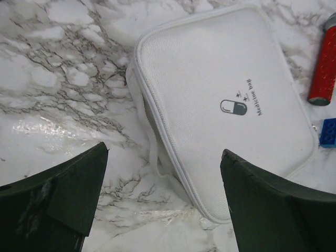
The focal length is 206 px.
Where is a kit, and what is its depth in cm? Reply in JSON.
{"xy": [220, 69], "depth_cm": 26.3}
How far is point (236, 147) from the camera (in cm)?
25.9
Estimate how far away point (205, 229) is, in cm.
33.5
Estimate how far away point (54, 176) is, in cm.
9.0
